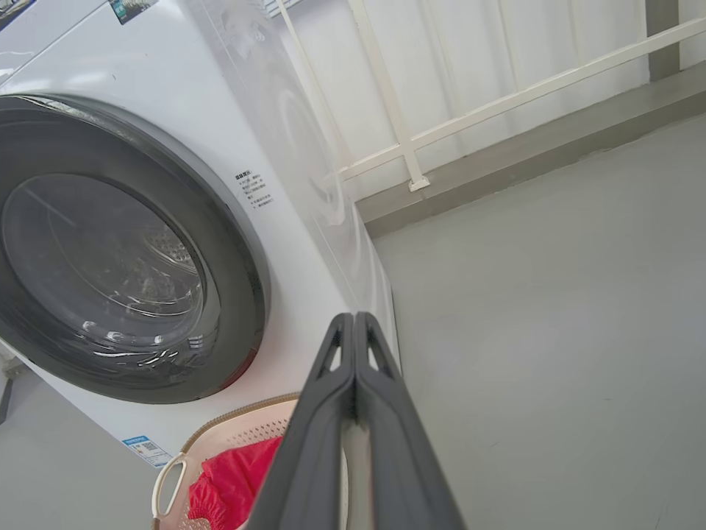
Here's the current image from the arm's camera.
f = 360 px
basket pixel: (225, 436)
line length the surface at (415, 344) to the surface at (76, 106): 68.5 cm.
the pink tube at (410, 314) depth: Not in the image.
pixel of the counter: No counter in view.
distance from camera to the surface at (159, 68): 36.4 cm.
